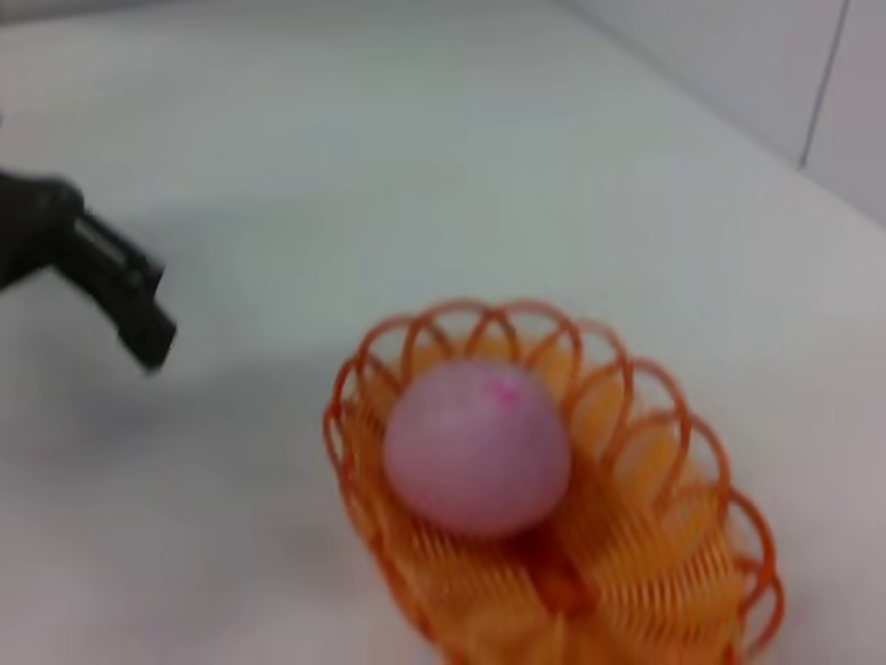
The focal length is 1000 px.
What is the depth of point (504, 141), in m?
0.598
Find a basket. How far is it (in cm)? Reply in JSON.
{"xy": [652, 561], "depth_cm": 34.0}
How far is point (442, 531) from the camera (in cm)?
35.6
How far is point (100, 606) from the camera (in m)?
0.345
